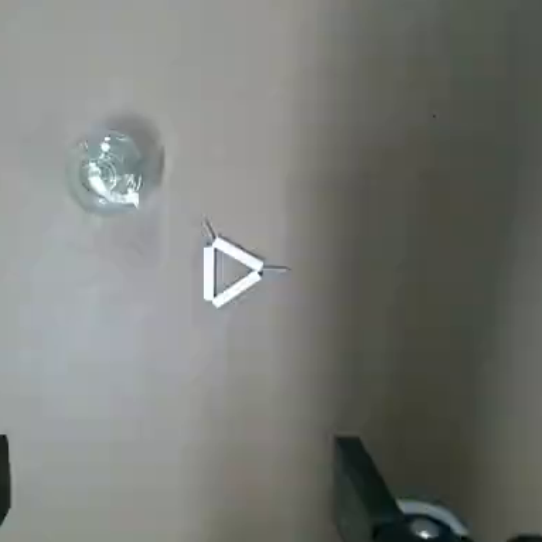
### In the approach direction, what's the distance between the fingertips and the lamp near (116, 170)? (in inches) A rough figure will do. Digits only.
16

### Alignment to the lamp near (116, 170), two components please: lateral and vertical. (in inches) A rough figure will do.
3 left / 4 up

